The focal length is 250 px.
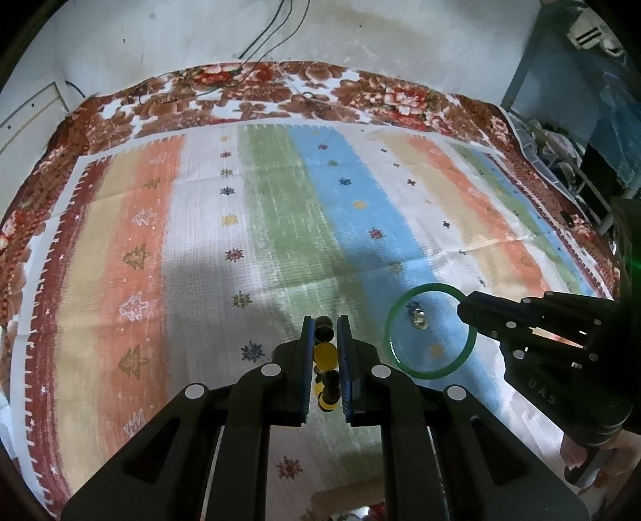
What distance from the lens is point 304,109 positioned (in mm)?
567

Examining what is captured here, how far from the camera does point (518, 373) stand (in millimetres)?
85

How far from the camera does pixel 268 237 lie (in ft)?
0.988

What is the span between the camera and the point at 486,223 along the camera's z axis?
423 mm

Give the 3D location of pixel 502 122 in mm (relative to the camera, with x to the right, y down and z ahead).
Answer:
(864, -689, 812)

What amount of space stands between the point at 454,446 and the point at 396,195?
40.4 cm

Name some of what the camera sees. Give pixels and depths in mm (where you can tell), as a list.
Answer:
- striped cloth [280,224]: 317 mm
- stained pale wall [360,35]

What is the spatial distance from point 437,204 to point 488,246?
0.407ft

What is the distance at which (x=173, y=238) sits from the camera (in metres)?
0.271

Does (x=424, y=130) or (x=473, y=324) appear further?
(x=424, y=130)

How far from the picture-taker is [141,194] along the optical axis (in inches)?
11.92

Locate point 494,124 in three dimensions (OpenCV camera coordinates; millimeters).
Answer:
(792, -655, 808)

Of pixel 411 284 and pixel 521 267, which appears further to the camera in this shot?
pixel 521 267

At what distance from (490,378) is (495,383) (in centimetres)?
1.1

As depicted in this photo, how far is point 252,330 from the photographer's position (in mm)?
230

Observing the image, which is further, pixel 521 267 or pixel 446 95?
pixel 446 95

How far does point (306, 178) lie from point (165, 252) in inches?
9.59

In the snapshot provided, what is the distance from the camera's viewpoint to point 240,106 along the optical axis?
0.523 metres
